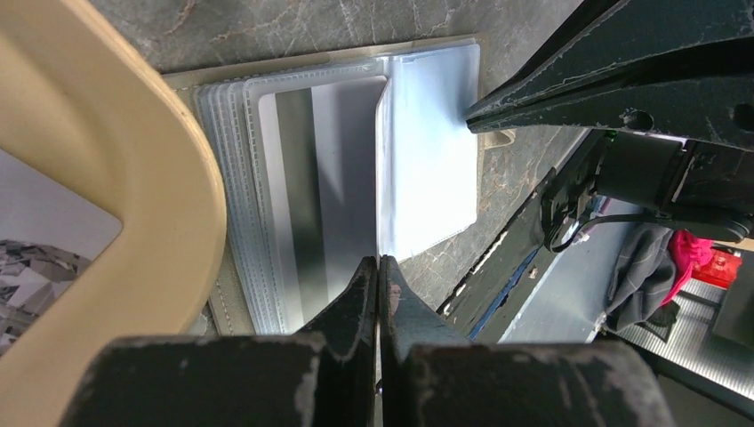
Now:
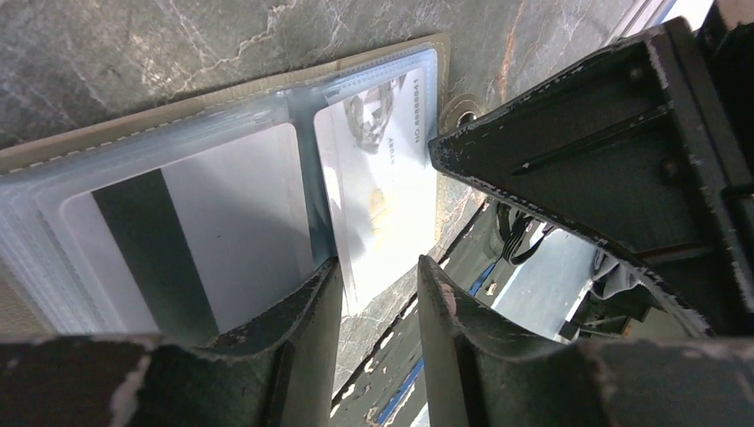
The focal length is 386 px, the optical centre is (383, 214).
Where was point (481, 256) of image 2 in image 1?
[527, 241]
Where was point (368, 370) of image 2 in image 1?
[446, 313]
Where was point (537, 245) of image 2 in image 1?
[568, 244]
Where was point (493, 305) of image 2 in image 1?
[531, 295]
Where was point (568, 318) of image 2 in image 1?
hidden
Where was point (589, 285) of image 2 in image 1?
[603, 317]
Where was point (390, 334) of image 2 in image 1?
[463, 285]
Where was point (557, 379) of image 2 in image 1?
on the gripper
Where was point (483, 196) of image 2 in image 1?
[533, 184]
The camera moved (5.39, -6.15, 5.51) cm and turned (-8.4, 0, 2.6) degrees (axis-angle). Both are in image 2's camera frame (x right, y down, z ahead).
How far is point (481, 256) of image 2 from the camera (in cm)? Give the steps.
In image 1: (527, 241)
Lens distortion: small
With the camera's turn undone = (527, 241) rotated by (8.4, 0, -2.6) degrees = (527, 178)
Disparity in y = 178 - 256 = -78 px
Pixels from centre = 178 - 214 = -36 px
Depth = (focal length * move down - pixels from centre * move ahead) / disparity = (386 * (-6.15) - (-36) * 5.51) / (-78) = (-2373.9 - (-198.36)) / (-78) = -2175.54 / (-78) = 27.9 cm
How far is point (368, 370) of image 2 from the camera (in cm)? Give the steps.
In image 1: (446, 313)
Lens distortion: small
With the camera's turn undone = (446, 313) rotated by (8.4, 0, -2.6) degrees = (447, 252)
Disparity in y = 252 - 370 = -118 px
Pixels from centre = 252 - 214 = 38 px
Depth = (focal length * move down - pixels from centre * move ahead) / disparity = (386 * (-6.15) - 38 * 5.51) / (-118) = (-2373.9 - 209.38) / (-118) = -2583.28 / (-118) = 21.9 cm
